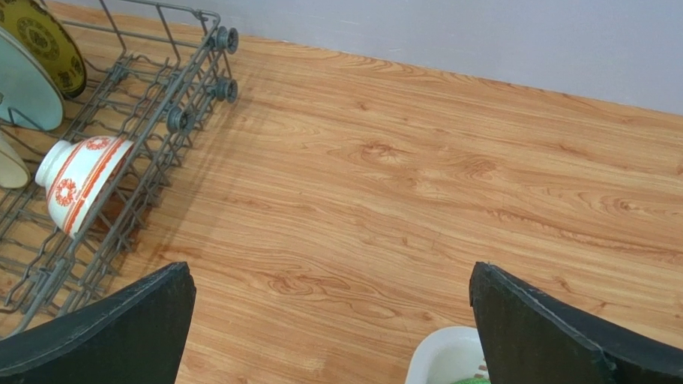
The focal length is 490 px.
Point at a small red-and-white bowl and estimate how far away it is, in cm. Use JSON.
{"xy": [79, 165], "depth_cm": 44.2}
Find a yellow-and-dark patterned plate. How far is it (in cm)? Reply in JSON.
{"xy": [15, 11], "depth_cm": 56.4}
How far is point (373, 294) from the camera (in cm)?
48.1
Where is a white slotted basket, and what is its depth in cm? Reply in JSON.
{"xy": [448, 354], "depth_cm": 35.4}
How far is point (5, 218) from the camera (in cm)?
54.4
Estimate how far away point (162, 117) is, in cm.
61.4
